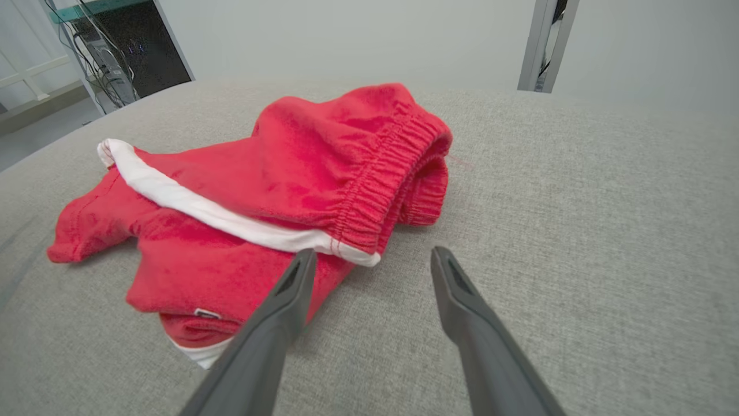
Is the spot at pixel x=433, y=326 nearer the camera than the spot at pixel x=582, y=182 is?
yes
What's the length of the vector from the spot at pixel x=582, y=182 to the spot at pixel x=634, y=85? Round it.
46 centimetres
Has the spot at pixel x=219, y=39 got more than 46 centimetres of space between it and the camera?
yes
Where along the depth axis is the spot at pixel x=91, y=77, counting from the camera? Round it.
130 centimetres
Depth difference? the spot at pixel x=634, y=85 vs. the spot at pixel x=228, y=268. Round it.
34 centimetres
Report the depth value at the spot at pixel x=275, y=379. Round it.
7 centimetres
